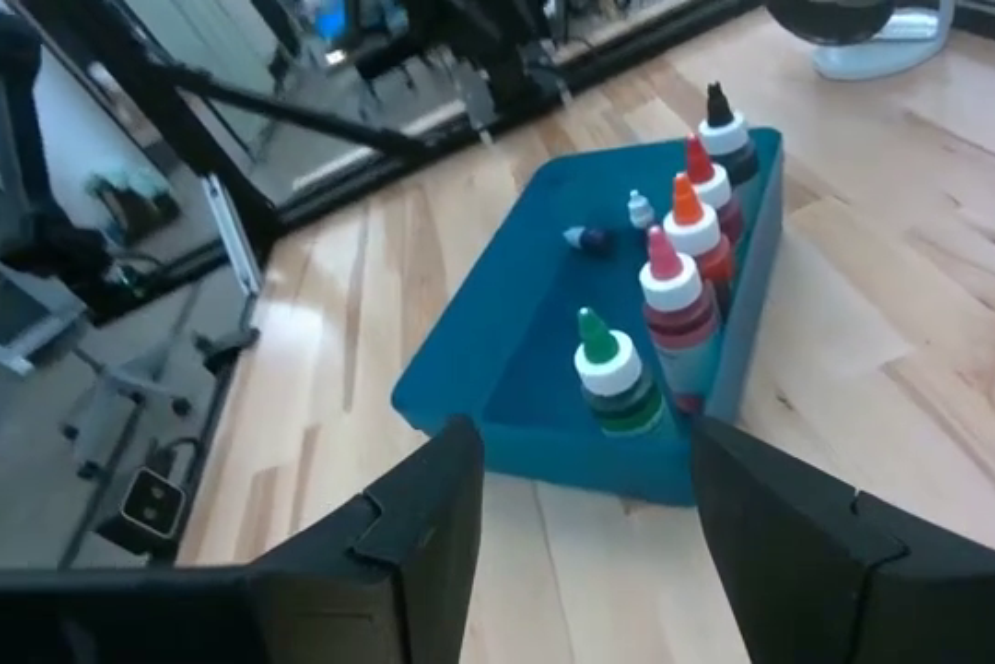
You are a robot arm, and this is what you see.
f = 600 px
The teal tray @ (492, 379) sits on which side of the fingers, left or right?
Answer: Going by the photo, left.
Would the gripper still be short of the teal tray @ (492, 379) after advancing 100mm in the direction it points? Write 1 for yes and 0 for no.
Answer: 1
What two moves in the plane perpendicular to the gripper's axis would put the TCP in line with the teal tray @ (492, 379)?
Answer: Go 38mm left and 119mm down.
